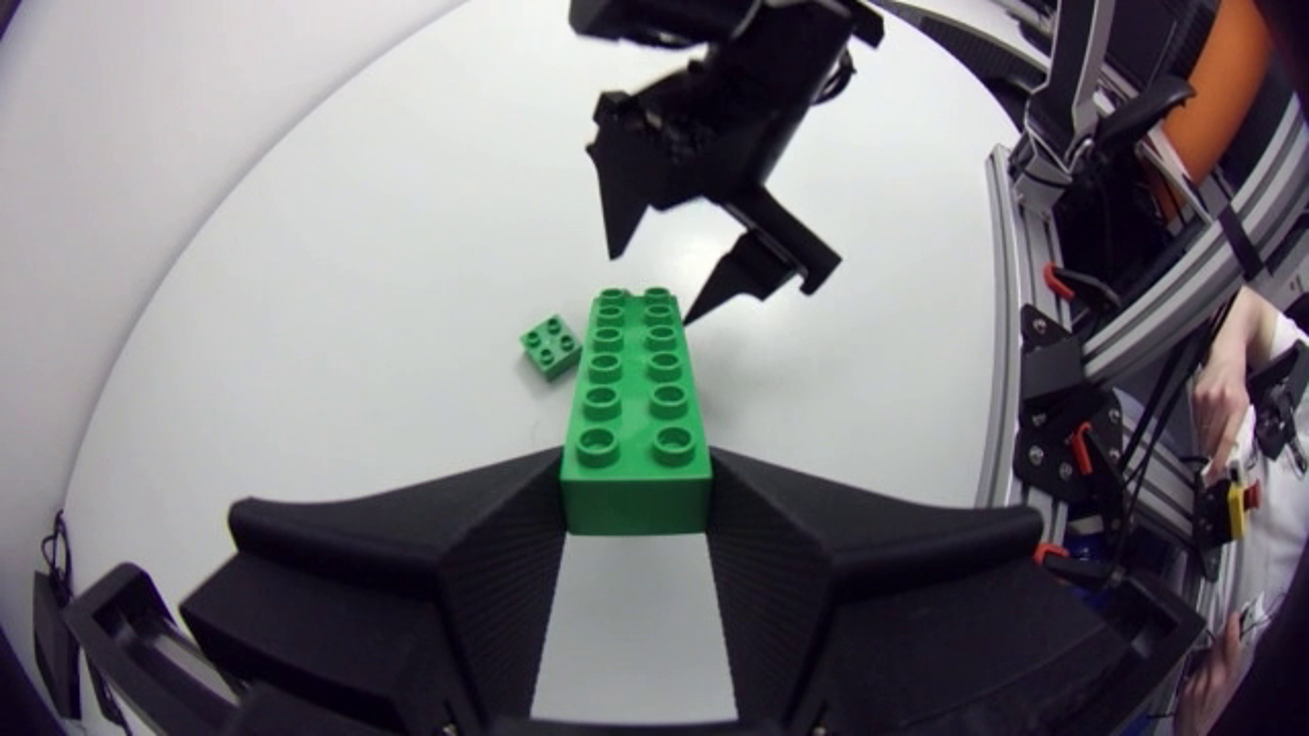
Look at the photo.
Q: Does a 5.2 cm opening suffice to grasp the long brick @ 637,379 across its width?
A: Yes.
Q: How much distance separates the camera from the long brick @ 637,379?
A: The long brick @ 637,379 appears at a camera distance of 12.2 cm.
